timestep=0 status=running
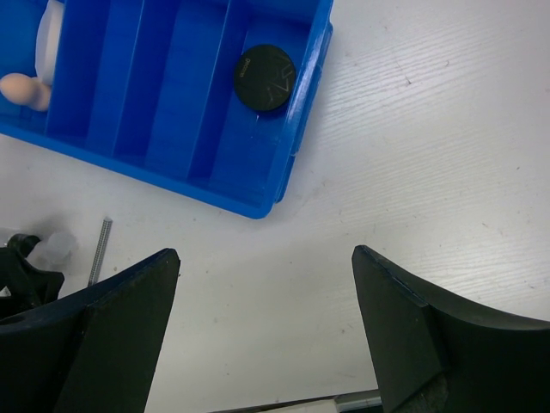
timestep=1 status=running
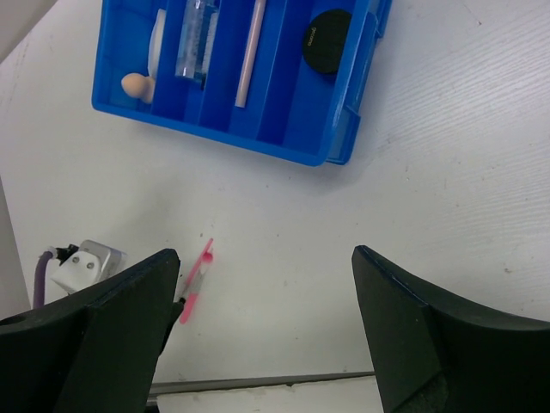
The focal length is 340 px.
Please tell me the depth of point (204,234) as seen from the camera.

18.7 inches or so.

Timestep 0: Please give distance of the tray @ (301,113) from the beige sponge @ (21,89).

Estimated: 12.3 inches.

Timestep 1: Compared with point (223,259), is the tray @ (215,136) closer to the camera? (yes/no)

yes

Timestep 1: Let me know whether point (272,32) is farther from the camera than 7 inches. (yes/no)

yes

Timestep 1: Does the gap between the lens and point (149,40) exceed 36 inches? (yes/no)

no

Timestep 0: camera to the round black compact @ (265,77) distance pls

Maybe 12.8 inches.

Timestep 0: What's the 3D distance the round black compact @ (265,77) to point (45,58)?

Close to 9.8 inches.

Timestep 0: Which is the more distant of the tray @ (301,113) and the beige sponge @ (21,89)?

The beige sponge, by depth.

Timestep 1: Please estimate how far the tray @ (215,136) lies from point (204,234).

roughly 6.7 inches

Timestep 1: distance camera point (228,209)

17.9 inches, roughly.

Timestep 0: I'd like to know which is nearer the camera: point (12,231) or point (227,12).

Pretty sure it's point (227,12).

